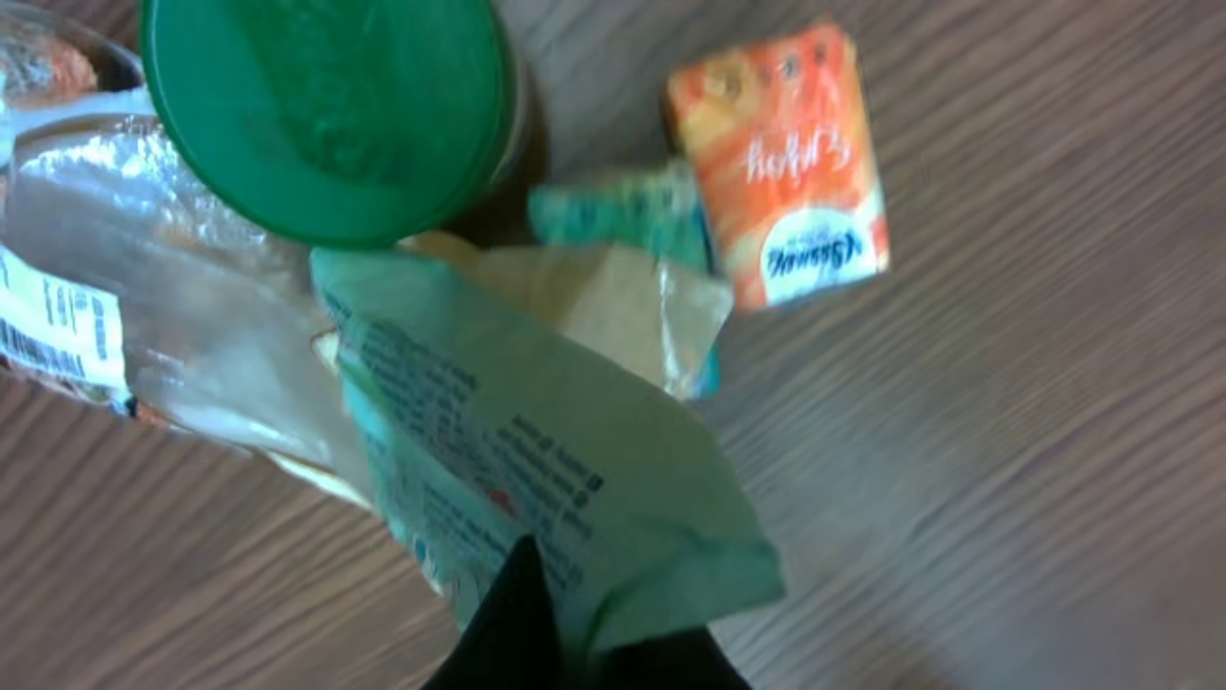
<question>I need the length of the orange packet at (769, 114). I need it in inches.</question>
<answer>2.9</answer>
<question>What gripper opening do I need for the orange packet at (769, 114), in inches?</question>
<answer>2.0</answer>
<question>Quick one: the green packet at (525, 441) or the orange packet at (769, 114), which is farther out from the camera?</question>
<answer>orange packet</answer>
